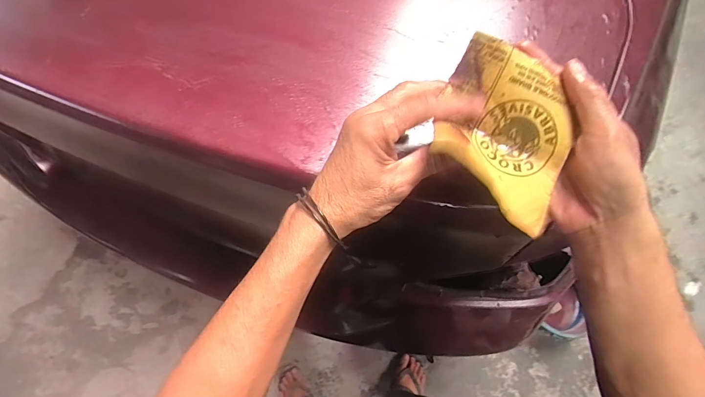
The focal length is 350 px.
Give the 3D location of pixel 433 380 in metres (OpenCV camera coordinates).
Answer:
(0.282, 0.634, 1.233)

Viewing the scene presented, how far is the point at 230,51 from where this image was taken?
41.1 cm

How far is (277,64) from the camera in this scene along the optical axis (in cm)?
41.0

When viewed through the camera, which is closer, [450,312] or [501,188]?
[501,188]

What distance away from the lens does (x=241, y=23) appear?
42.6 centimetres

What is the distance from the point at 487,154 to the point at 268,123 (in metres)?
0.227

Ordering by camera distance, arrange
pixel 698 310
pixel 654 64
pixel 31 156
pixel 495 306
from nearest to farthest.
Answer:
pixel 654 64
pixel 495 306
pixel 31 156
pixel 698 310

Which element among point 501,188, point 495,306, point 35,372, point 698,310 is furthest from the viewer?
point 35,372

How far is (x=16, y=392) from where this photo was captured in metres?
1.301

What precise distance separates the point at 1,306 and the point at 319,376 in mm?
1284

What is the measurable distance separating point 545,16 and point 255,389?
0.493 m

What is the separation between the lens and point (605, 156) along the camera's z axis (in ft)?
0.873

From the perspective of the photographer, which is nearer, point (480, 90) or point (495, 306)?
point (480, 90)

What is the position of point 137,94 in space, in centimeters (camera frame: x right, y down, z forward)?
(-23.7, -11.5, 39.0)

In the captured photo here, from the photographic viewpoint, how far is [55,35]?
0.411 metres

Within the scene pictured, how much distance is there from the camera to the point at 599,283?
0.301 meters

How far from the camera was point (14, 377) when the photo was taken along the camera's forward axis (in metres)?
1.319

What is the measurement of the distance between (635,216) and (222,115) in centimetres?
39.2

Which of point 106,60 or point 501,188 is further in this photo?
point 106,60

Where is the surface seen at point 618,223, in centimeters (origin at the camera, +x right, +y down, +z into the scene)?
(21.0, 2.0, 27.9)

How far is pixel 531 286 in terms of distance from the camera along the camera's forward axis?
614 millimetres

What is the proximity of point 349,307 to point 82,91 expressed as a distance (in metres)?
0.539

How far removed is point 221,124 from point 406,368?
1152 mm
